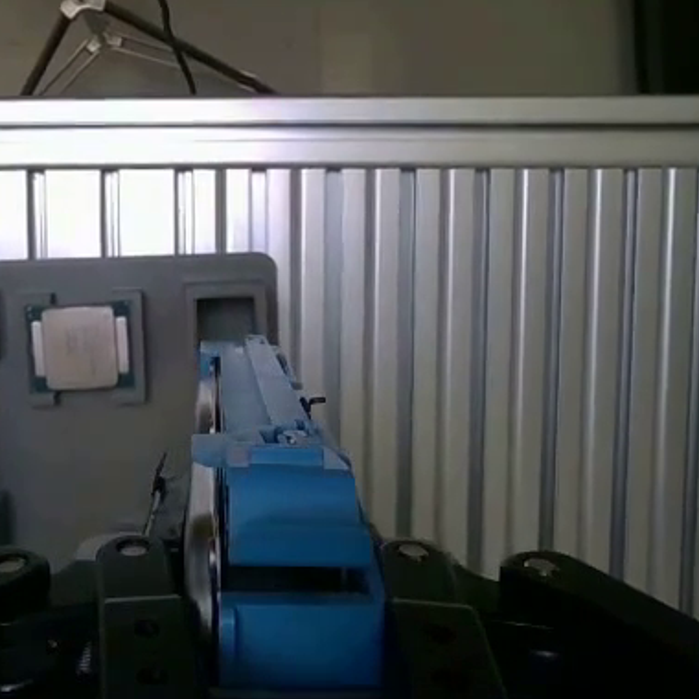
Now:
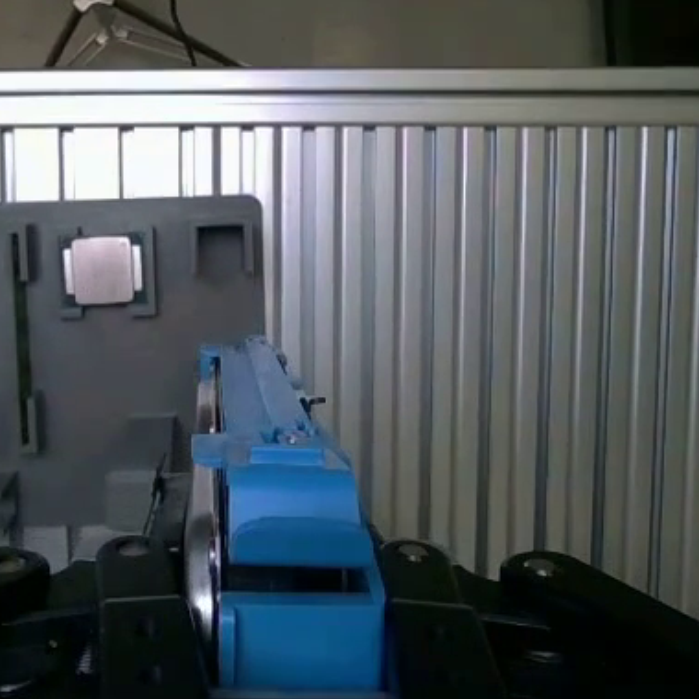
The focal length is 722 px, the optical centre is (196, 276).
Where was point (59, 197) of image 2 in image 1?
[29, 255]
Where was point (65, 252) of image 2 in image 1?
[34, 326]
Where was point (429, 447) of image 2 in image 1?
[477, 557]
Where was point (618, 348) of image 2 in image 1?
out of view
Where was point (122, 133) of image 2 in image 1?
[105, 176]
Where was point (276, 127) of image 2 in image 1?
[294, 169]
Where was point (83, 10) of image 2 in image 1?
[71, 16]
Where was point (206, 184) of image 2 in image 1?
[208, 239]
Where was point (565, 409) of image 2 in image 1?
[642, 511]
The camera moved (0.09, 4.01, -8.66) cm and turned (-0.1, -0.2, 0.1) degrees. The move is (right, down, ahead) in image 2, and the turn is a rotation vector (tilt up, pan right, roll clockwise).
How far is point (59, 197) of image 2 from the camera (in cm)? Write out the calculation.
In image 1: (29, 255)
Lens distortion: small
With the camera's turn undone = (29, 255) rotated by (0.1, 0.2, -0.1) degrees = (32, 254)
Shift in y = 254 - 197 = 57 px
Pixels from centre = 254 - 276 = -22 px
Depth = (focal length * move down - pixels from centre * move ahead) / shift = (722 * 4.01 - (-22) * (-8.66)) / 57 = (2895.22 - 190.52) / 57 = 2704.7 / 57 = 47.5 cm
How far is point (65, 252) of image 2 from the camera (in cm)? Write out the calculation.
In image 1: (34, 326)
Lens distortion: small
With the camera's turn undone = (34, 326) rotated by (0.1, 0.2, -0.1) degrees = (37, 325)
Shift in y = 325 - 252 = 73 px
Pixels from centre = 325 - 276 = 49 px
Depth = (focal length * move down - pixels from centre * move ahead) / shift = (722 * 4.01 - 49 * (-8.66)) / 73 = (2895.22 - (-424.34)) / 73 = 3319.56 / 73 = 45.5 cm
